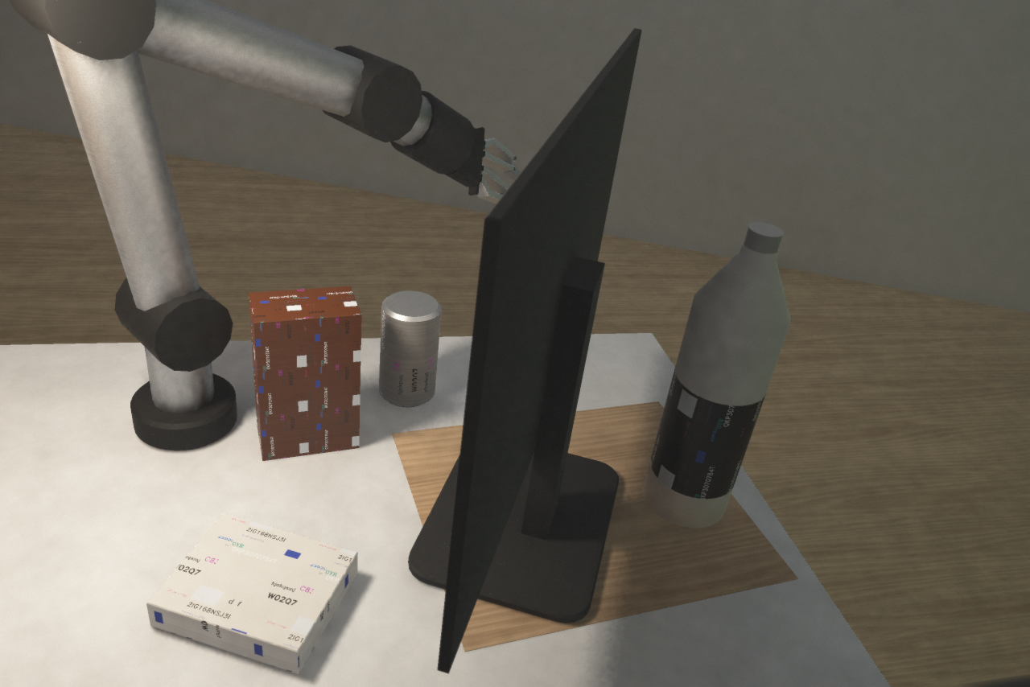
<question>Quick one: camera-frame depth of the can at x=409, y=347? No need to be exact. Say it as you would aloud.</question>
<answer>eighty-nine centimetres</answer>
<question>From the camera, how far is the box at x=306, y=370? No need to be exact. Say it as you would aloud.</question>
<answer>seventy-nine centimetres</answer>
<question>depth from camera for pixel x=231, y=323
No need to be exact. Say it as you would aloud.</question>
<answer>eighty centimetres</answer>
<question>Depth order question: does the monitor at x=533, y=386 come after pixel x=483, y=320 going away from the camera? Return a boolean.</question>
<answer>true</answer>
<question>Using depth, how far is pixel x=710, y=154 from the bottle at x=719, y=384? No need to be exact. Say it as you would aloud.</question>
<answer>two hundred sixty-three centimetres</answer>
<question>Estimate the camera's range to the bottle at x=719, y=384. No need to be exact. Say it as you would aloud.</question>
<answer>seventy-three centimetres</answer>
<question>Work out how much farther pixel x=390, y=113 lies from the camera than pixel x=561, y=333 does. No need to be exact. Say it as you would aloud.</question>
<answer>eighteen centimetres</answer>
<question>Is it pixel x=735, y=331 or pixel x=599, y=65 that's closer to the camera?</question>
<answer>pixel x=735, y=331</answer>
